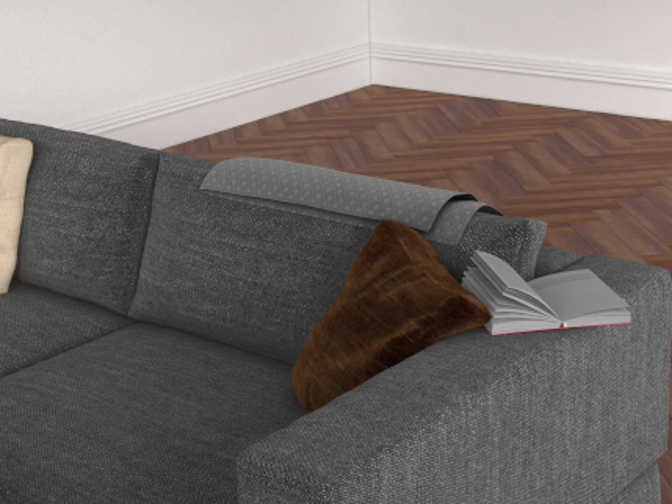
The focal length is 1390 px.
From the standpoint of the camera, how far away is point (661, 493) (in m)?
3.45

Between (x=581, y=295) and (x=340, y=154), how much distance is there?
384 centimetres

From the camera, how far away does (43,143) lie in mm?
3834

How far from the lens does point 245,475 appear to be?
89.0 inches

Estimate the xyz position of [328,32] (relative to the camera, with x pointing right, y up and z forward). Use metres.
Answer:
(-0.04, 1.23, 7.72)

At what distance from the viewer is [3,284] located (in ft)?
12.4

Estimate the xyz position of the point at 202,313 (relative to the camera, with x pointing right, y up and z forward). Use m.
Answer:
(-0.33, -0.15, 3.42)

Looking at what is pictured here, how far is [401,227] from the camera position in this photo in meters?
3.02

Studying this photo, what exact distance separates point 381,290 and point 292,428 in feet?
1.93

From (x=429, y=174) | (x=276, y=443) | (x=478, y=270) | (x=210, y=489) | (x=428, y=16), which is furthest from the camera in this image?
(x=428, y=16)

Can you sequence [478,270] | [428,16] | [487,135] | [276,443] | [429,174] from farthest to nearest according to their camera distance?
[428,16] > [487,135] > [429,174] > [478,270] > [276,443]

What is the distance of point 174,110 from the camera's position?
6.81m

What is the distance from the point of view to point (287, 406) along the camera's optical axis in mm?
3052

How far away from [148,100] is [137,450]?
4034mm

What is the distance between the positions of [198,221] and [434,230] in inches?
26.7

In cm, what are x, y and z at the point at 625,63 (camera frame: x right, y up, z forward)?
(146, 96, 711)

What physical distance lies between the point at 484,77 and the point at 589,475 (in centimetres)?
492

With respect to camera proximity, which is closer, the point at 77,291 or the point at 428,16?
the point at 77,291

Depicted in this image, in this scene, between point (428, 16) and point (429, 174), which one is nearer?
point (429, 174)

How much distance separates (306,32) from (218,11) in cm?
74

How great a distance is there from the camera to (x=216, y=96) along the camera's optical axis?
7050mm

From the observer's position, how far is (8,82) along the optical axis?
5.97 meters

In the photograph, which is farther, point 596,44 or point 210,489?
point 596,44
